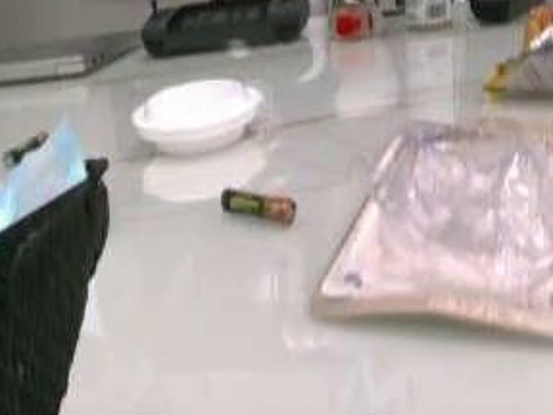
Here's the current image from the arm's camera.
A string stretched from the point at (189, 396) to the point at (365, 43) would measure 49 centimetres.
Of the point at (189, 396) and the point at (210, 323), nearest the camera position is the point at (189, 396).
Between the point at (216, 333) and the point at (365, 43), the greater distance from the camera belongs to the point at (365, 43).
